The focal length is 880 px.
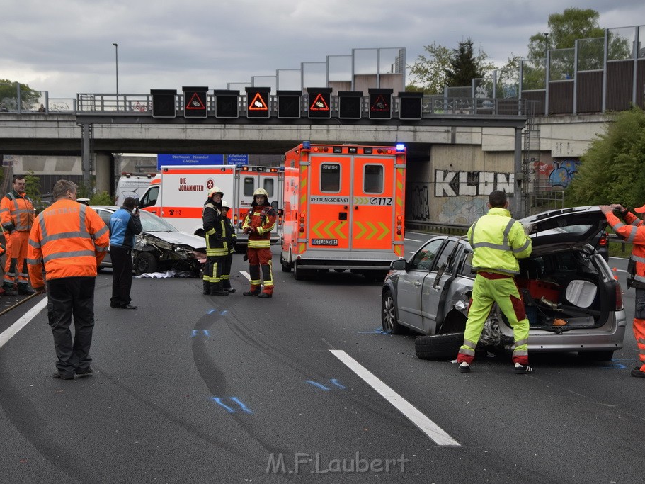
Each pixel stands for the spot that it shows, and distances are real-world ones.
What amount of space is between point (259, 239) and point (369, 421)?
9200 mm

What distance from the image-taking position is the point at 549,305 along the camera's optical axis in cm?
895

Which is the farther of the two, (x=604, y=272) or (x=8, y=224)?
(x=8, y=224)

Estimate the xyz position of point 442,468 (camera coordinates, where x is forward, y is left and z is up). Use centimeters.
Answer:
(519, -71, -134)

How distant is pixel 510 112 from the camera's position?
1828 inches

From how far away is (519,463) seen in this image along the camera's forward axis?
17.3ft

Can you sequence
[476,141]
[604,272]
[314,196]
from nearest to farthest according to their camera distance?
[604,272]
[314,196]
[476,141]

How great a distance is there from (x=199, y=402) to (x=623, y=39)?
4361 centimetres

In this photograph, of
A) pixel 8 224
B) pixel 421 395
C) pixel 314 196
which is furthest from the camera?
pixel 314 196

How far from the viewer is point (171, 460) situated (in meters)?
5.30

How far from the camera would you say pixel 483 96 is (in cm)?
5397

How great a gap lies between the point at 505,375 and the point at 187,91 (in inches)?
1125

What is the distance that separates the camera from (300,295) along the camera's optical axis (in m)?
15.8

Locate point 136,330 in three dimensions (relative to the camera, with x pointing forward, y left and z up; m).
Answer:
(11.01, 2.32, -1.10)

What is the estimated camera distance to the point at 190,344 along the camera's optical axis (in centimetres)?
992

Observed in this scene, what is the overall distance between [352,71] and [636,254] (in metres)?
48.4

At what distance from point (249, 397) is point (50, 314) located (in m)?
2.06

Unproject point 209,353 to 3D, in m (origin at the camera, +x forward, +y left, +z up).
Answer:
(9.22, 1.18, -1.17)

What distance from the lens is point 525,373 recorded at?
26.8 feet

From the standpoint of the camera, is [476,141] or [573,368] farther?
[476,141]

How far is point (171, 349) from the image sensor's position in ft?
31.2

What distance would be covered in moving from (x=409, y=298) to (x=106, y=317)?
465 cm
